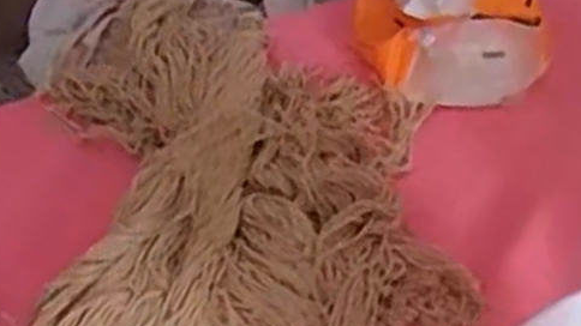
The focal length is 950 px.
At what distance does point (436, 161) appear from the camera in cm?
59.9

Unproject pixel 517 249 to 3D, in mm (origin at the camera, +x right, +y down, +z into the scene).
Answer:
(123, 47, 507)

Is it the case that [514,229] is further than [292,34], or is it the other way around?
[292,34]

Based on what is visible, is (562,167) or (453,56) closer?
(562,167)

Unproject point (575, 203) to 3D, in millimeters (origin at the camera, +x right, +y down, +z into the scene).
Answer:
(162, 23, 530)

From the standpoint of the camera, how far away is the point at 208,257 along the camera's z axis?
1.592 feet

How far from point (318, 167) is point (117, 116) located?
0.18m

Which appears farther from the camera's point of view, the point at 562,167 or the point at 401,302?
the point at 562,167

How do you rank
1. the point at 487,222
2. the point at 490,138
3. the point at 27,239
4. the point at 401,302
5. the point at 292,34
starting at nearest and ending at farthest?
the point at 401,302 < the point at 487,222 < the point at 490,138 < the point at 27,239 < the point at 292,34

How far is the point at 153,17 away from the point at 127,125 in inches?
3.37

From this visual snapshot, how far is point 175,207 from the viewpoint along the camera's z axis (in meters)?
0.51

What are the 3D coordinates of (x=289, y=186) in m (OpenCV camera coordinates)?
(0.000, 0.013, 0.515)

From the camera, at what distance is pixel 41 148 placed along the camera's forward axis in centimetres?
65.5

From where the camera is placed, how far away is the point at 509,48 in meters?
0.63

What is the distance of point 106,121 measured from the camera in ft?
2.10

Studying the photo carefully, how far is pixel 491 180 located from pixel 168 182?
0.635 feet

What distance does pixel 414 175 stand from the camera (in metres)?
0.59

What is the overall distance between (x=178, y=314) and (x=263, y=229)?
0.06 metres

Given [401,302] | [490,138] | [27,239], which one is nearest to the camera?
[401,302]

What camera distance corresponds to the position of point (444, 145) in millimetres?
609

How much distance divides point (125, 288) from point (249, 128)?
0.12 m

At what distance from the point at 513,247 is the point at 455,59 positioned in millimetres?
177

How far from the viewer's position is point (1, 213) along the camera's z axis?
26.32 inches
